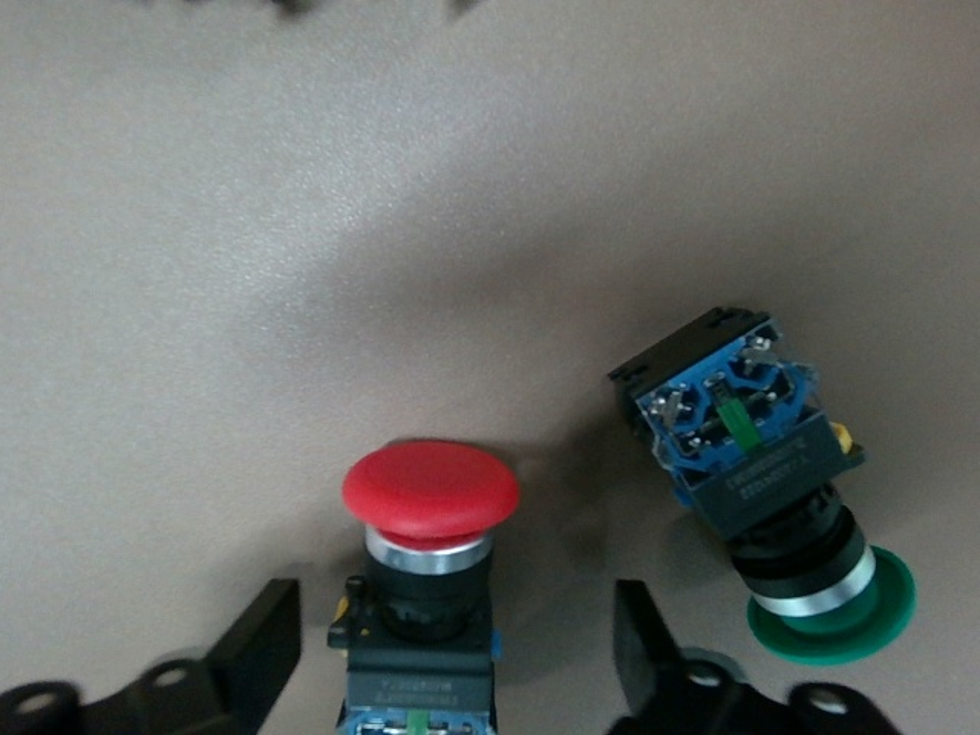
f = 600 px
How far must the fingertips go to be at the red button at 429,529 in mm?
Answer: 50 mm.
